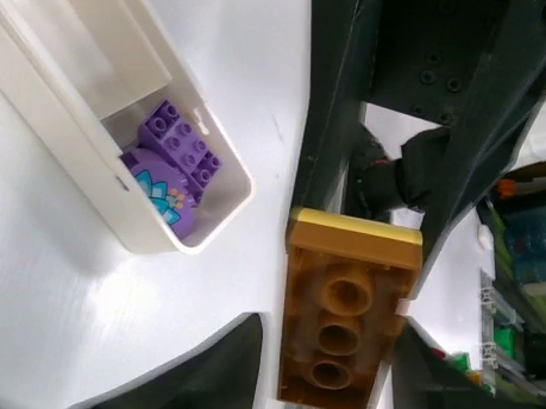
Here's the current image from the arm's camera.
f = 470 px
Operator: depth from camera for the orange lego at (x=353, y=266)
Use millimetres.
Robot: The depth is 116 millimetres.
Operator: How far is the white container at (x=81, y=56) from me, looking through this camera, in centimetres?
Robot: Close to 32.6 centimetres.
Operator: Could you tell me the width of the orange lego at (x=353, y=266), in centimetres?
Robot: Looks like 3.2 centimetres.
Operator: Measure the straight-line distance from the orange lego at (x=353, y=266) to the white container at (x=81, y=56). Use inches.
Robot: Just about 12.5 inches.
